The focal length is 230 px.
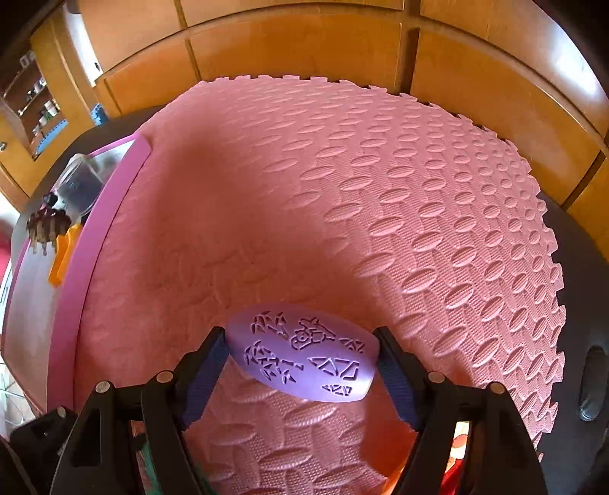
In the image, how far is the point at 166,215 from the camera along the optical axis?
168 millimetres

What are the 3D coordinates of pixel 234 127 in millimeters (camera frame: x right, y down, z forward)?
(-71, -150, 216)

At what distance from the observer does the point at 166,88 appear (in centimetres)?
35.4

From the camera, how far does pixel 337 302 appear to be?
131mm

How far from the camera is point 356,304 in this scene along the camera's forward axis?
130 millimetres

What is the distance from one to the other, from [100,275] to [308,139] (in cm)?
22.4

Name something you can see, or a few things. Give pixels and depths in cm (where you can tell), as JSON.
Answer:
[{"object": "pink-rimmed tray", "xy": [110, 213], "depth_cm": 16.4}, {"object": "jar", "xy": [79, 182]}]

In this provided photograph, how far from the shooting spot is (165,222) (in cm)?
16.4

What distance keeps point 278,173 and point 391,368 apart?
15.9 cm

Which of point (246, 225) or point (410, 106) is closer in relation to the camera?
point (246, 225)

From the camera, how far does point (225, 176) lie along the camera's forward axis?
0.593 feet

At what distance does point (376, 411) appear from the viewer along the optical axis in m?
0.102

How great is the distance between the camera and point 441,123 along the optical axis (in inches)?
8.40

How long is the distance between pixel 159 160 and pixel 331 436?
0.941 ft

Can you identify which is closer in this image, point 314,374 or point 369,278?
point 314,374

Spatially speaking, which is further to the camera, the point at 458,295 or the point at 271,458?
the point at 458,295

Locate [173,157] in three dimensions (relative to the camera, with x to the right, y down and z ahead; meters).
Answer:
(-0.134, -0.115, 0.203)

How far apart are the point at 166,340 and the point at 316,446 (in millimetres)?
107
